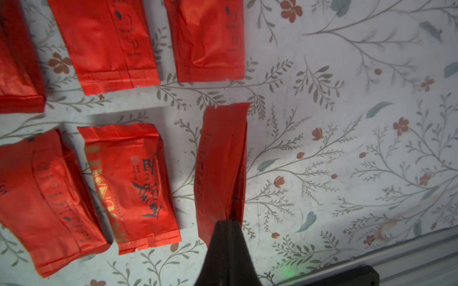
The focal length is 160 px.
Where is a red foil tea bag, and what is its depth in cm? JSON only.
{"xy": [104, 28], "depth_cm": 10.6}
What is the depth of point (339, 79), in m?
0.149
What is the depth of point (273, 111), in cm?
14.6
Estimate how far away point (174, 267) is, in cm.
16.0
